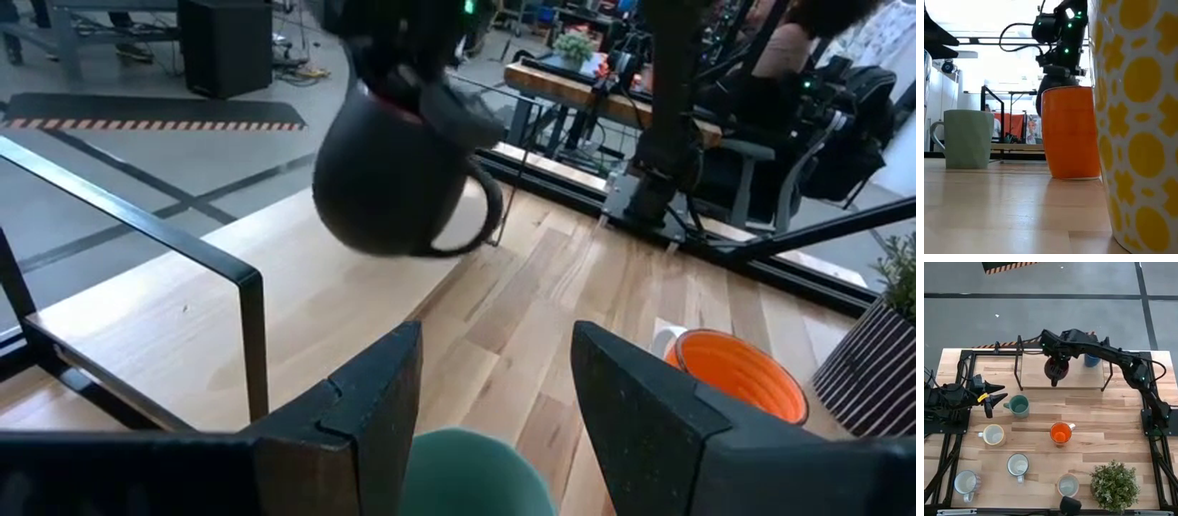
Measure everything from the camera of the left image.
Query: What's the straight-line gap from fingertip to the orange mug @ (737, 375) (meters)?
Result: about 0.311 metres
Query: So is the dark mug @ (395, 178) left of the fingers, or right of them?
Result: left
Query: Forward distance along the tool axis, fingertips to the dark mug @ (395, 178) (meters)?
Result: about 0.192 metres
